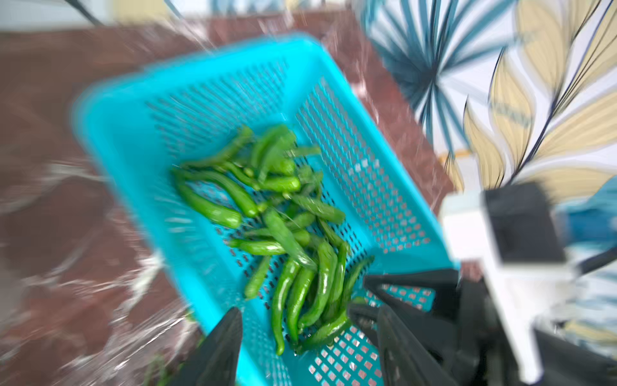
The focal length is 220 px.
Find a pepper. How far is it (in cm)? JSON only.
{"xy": [243, 138], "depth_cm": 30.2}
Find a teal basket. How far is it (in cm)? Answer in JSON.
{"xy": [157, 118], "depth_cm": 20.9}
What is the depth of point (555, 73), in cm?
35.9
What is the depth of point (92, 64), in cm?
26.9
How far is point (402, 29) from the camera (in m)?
0.51
